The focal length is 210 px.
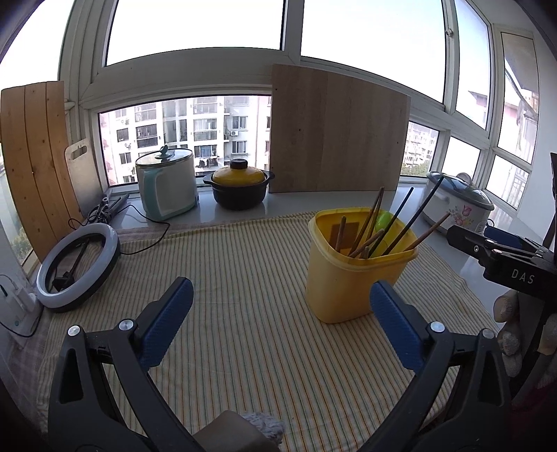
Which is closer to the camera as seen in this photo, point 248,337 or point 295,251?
point 248,337

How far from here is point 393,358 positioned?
0.232 meters

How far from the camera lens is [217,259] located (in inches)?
15.81

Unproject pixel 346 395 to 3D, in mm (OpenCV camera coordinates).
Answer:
(84, 222, 192)

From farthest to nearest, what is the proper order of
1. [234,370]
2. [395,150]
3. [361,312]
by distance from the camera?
[395,150]
[361,312]
[234,370]

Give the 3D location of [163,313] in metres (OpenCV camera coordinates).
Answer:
(-0.047, 0.038, 0.072)

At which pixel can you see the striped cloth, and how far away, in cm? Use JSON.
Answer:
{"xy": [244, 278], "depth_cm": 36.7}

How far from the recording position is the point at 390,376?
0.207 meters

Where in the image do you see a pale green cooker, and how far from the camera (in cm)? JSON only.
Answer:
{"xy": [167, 184], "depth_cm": 46.7}

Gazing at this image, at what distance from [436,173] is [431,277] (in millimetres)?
420

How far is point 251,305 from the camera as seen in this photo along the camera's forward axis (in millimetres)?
319

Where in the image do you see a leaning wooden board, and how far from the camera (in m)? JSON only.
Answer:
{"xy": [338, 132], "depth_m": 0.652}

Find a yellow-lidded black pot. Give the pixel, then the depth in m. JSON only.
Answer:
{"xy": [238, 184], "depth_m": 0.541}

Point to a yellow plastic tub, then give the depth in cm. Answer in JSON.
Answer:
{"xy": [343, 278], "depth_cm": 23.2}

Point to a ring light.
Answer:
(75, 264)

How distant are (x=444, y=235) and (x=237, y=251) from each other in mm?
620

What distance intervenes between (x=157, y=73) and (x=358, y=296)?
2.402ft

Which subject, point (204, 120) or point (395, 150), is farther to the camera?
point (395, 150)

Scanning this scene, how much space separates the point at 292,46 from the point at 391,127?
464mm

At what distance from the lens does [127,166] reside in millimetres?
618

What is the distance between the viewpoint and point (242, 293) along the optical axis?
0.338 meters

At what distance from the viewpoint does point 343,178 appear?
73.7 cm

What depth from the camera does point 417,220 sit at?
60.6cm
